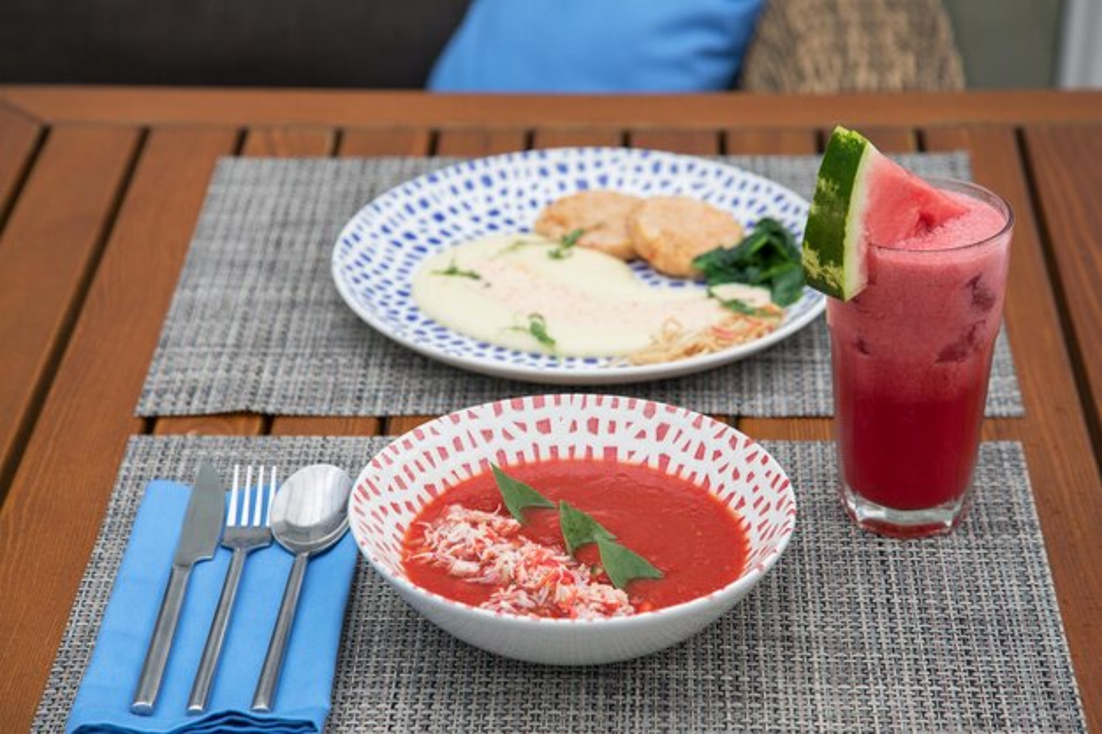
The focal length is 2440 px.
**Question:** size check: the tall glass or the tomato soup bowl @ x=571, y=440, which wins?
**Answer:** the tomato soup bowl

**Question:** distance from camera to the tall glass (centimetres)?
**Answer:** 106.3 centimetres

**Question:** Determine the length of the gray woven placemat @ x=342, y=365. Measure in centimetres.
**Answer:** 44.0 centimetres

